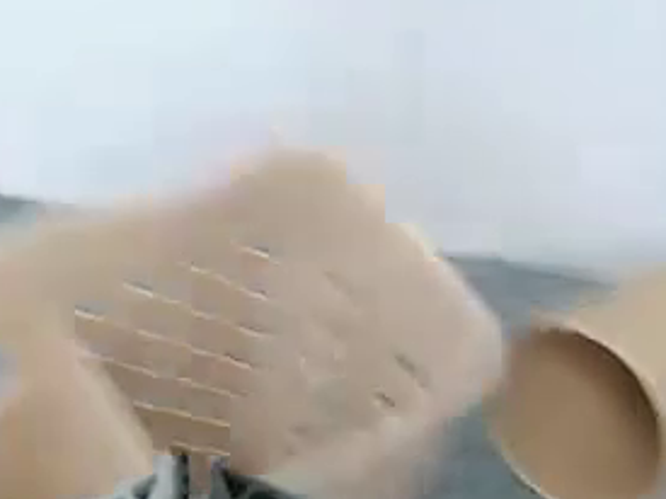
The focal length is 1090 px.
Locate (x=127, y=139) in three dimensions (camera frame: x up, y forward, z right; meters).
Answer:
(0.047, 0.469, -0.088)

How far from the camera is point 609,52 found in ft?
1.423

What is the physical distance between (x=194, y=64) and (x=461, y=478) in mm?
202

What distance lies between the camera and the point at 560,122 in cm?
45.7

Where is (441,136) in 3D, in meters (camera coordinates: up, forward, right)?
(0.047, 0.464, 0.046)

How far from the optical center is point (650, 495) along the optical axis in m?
0.356

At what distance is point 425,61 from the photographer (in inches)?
17.36

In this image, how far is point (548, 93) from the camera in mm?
448

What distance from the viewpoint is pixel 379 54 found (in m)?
0.440

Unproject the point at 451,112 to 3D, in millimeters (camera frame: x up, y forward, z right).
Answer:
(56, 456, 49)

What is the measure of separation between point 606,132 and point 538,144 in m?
0.028

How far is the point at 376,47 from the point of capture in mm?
437

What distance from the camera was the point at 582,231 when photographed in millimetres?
493

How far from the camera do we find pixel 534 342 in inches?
15.69
